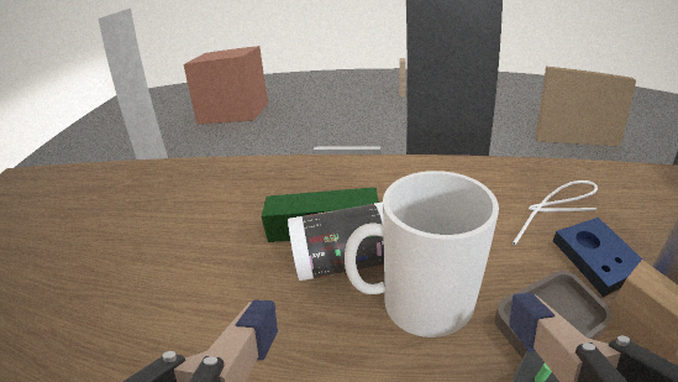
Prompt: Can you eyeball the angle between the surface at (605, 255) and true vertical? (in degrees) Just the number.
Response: 90

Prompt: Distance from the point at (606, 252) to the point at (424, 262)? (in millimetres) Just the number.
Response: 266

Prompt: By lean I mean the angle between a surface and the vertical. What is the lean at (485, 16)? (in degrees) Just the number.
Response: 0

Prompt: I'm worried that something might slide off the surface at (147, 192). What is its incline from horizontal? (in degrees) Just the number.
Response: 0

